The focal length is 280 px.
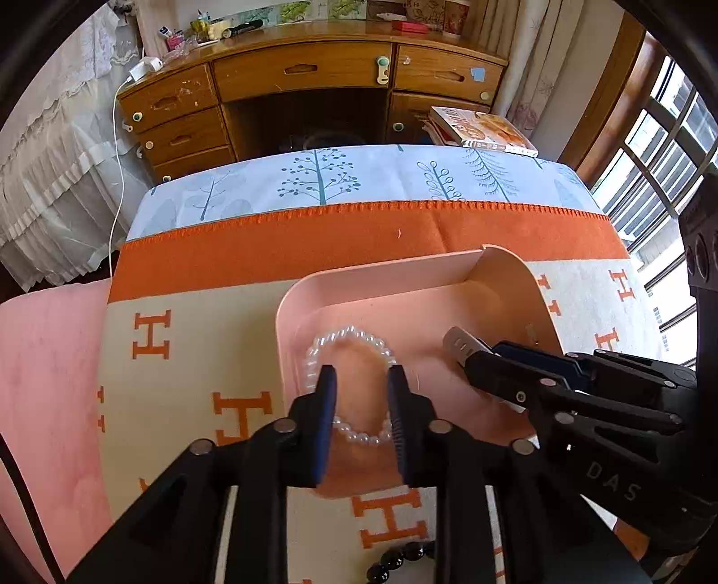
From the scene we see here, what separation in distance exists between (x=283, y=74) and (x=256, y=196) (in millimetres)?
589

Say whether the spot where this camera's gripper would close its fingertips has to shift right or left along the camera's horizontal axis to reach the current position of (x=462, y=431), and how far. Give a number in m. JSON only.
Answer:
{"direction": "right", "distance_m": 0.031}

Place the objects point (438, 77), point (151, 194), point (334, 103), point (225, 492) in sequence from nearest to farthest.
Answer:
point (225, 492)
point (151, 194)
point (438, 77)
point (334, 103)

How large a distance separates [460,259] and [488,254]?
23 millimetres

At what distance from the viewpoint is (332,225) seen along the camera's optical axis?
0.238 metres

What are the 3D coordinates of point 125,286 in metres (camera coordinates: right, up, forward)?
(-0.236, 0.019, 0.208)

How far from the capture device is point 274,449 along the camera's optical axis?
0.219ft

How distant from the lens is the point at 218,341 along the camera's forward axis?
19.2 centimetres

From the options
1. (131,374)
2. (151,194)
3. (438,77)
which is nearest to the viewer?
(131,374)

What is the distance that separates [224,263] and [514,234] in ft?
0.919

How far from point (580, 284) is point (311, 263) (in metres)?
0.277

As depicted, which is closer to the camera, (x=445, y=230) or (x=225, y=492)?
(x=225, y=492)

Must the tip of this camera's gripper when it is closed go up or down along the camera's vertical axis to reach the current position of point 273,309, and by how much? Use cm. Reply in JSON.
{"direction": "up", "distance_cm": 3.1}

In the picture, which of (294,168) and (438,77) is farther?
(438,77)

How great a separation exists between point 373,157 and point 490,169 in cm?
15.2

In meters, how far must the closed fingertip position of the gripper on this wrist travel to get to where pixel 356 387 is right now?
0.054

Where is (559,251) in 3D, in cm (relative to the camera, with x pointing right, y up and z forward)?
(22.2, 5.9, 24.0)

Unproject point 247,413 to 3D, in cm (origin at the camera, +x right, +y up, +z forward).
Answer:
(-7.7, -7.6, 17.2)

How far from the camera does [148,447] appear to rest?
0.151 meters

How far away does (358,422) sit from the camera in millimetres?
171

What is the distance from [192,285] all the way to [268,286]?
0.238ft

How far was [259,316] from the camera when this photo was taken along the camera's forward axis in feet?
0.662

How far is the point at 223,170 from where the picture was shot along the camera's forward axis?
0.278 metres

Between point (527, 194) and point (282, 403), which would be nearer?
point (282, 403)

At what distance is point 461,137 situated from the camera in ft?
1.574

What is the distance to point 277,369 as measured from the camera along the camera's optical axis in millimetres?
186

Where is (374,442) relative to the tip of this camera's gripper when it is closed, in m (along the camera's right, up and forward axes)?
(0.011, -0.055, 0.034)
